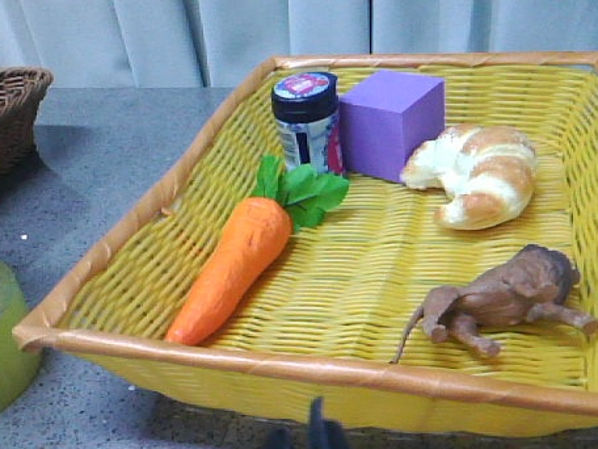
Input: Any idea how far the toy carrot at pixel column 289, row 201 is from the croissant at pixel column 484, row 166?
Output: roughly 13.2 centimetres
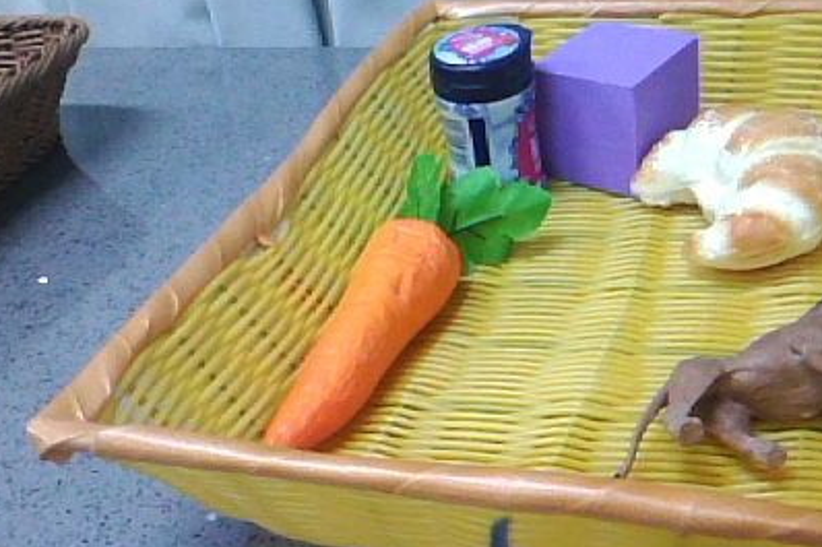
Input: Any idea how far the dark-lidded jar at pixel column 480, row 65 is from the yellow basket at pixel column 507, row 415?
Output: roughly 17.1 centimetres
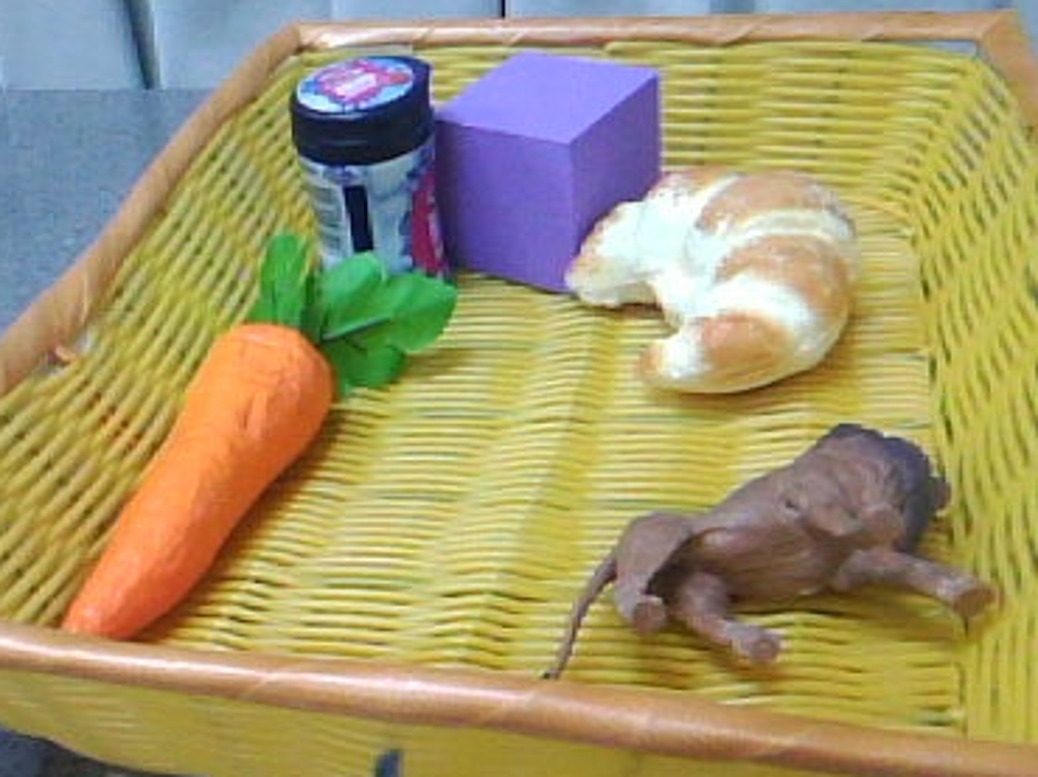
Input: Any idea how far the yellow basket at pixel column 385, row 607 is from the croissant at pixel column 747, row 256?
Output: roughly 16.7 centimetres
